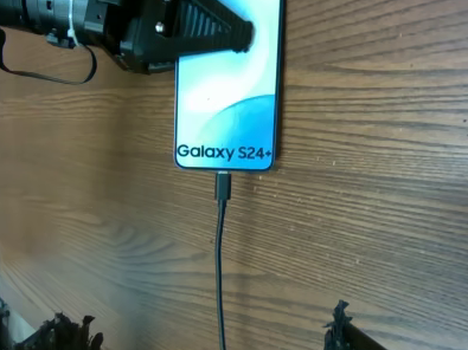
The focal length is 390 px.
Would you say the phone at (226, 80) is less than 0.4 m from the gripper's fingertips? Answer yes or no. Yes.
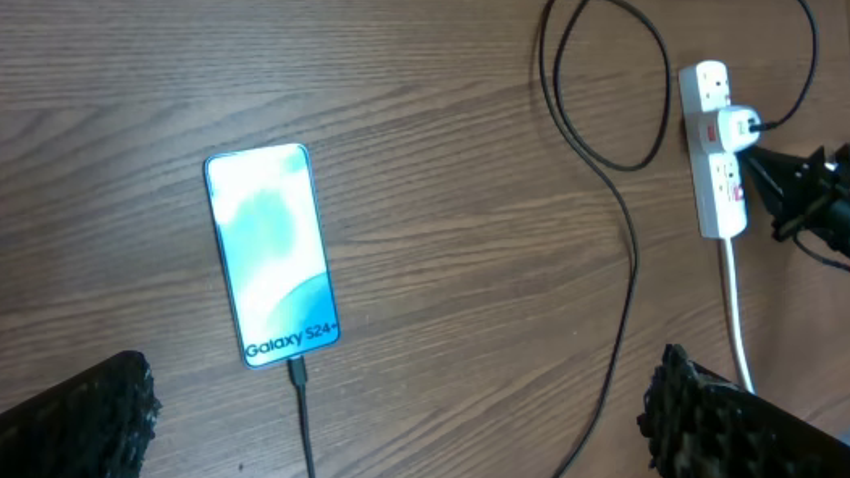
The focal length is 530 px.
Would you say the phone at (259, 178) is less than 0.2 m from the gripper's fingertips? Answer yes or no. No.
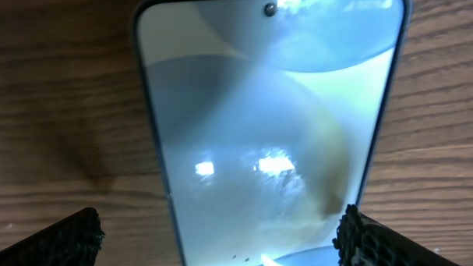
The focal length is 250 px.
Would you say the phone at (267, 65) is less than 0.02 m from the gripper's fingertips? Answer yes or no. No.
